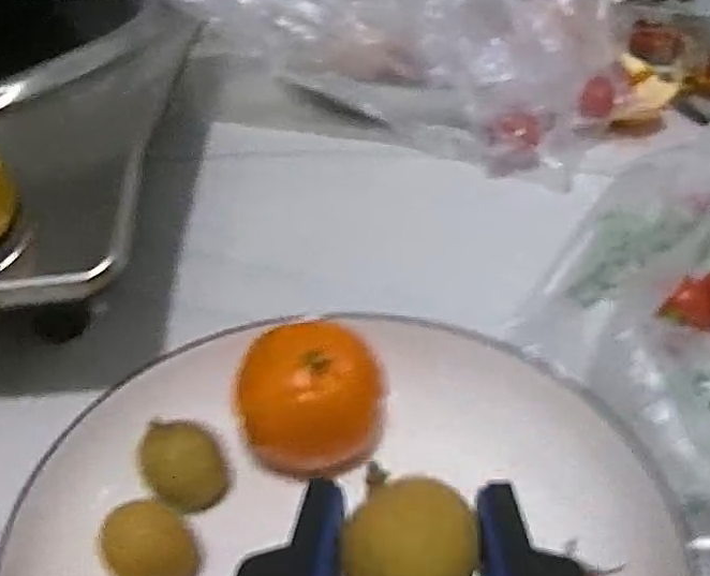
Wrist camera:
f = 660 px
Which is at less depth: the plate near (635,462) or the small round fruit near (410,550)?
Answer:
the small round fruit
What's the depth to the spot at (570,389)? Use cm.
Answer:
about 18.1 centimetres
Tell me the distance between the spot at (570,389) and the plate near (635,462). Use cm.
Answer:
about 3.0 centimetres
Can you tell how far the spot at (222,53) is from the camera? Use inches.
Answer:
about 21.5 inches
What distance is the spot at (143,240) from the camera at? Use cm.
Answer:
about 31.1 centimetres
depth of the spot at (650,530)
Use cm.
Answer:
about 14.7 centimetres
